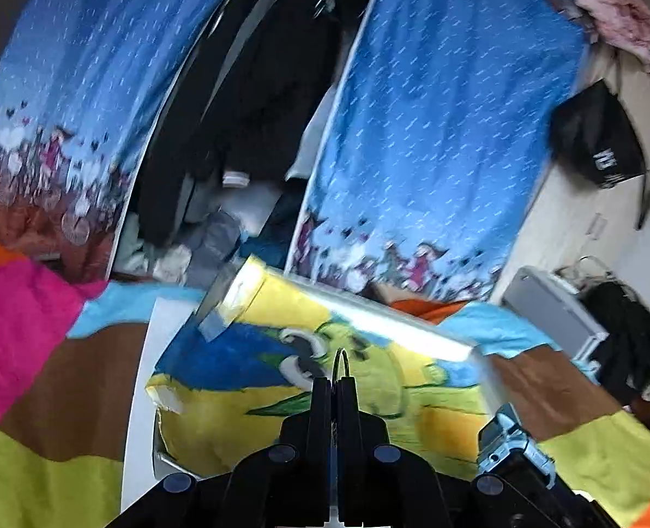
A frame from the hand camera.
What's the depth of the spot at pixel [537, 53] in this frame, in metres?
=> 0.677
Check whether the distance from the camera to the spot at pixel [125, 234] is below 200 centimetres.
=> yes
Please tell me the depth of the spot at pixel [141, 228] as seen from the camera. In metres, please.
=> 0.796
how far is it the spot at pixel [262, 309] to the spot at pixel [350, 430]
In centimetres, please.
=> 26.7
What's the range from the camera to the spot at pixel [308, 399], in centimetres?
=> 26.9
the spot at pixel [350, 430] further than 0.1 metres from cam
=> no
